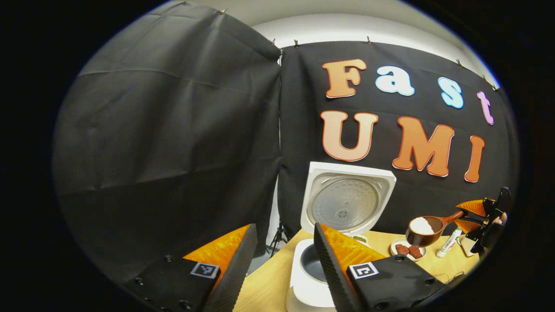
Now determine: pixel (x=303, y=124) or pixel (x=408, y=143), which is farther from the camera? pixel (x=303, y=124)
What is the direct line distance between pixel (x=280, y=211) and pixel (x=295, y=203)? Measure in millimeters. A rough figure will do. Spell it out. one hundred fifty-seven millimetres
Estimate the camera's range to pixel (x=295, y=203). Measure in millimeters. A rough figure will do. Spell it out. one thousand ninety-two millimetres
